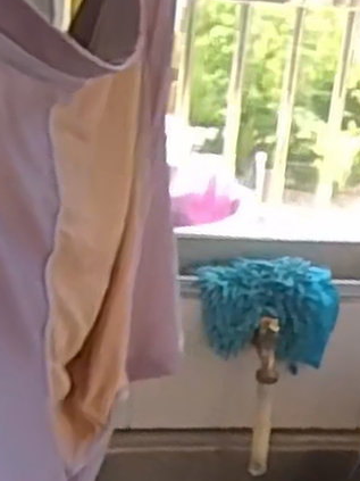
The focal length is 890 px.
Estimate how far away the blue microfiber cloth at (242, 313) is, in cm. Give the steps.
Endpoints: (201, 313), (338, 313)
Physical span ≈ 18.2 cm
Span in the image = 338 − 201 = 137 px
Distance from the camera = focal length × physical span / span in the image = 890 × 18.2 / 137 = 118.2 cm
